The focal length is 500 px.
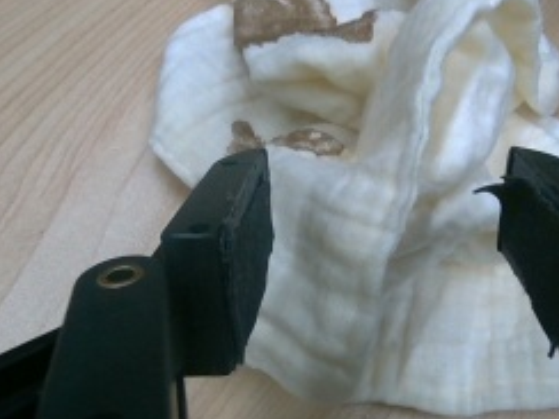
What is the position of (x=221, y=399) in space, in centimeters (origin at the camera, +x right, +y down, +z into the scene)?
(-1.5, 5.1, 14.0)

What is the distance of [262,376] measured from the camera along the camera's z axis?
14.2 centimetres

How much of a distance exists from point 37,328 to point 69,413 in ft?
0.337

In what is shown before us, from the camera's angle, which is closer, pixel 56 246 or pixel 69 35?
pixel 56 246

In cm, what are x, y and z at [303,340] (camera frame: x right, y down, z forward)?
(0.7, 3.3, 12.7)

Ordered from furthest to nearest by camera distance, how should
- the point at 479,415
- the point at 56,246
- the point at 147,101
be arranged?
the point at 147,101 → the point at 56,246 → the point at 479,415

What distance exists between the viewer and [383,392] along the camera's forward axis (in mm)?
137

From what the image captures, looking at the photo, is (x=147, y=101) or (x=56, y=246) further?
(x=147, y=101)

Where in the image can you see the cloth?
(406,136)

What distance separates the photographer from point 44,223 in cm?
16.1

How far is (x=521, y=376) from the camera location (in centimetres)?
13.6

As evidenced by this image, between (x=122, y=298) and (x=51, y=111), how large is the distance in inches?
5.06

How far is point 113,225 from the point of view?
16.1cm

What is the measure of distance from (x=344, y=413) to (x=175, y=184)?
3.45 inches

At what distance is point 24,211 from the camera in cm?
16.3

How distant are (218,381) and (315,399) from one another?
27mm

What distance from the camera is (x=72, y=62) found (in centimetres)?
18.7

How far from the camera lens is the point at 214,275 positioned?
7.6 centimetres
